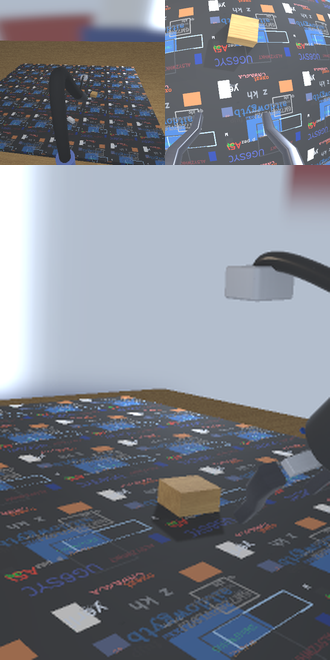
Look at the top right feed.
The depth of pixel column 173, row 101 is 178 mm.
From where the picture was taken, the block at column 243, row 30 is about 194 mm away.
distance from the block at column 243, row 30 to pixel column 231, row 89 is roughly 95 mm
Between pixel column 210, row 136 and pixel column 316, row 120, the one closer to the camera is pixel column 210, row 136.
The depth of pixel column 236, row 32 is 190 mm.
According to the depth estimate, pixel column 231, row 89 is 203 mm from the camera.
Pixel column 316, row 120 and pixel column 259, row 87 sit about 146 mm from each other.
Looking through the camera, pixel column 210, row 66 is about 198 mm away.
